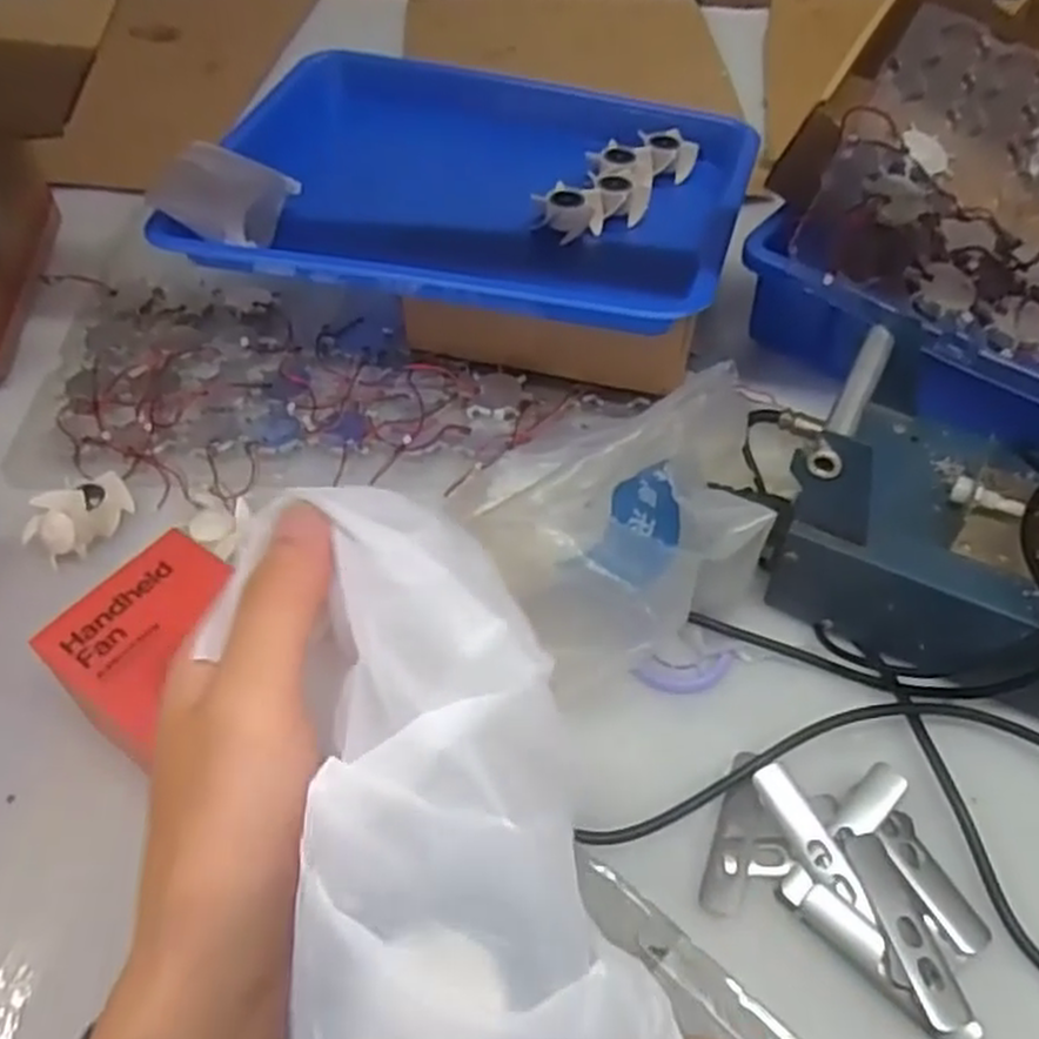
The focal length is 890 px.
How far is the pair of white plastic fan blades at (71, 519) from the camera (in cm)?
51.0
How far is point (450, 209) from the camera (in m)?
0.547
